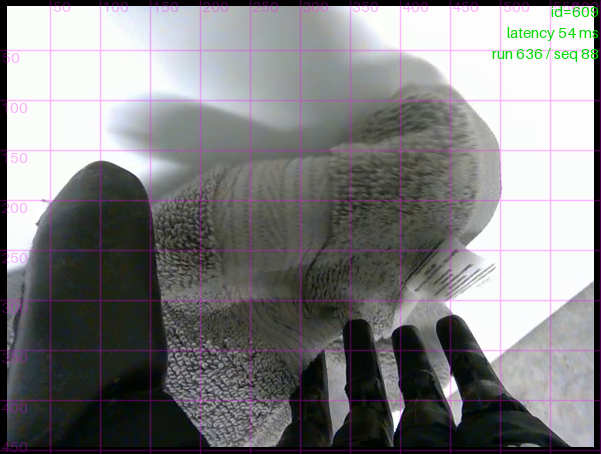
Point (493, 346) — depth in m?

Roughly 0.568 m.

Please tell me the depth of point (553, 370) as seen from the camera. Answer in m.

Roughly 0.553 m.

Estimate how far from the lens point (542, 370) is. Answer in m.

Roughly 0.564 m.

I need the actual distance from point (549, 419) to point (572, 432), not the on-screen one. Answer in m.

Roughly 0.029 m.

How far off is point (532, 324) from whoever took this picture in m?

Roughly 0.562 m.

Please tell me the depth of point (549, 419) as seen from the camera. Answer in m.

Roughly 0.550 m.

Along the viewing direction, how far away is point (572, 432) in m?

Roughly 0.525 m.

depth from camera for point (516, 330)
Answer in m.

Roughly 0.559 m.

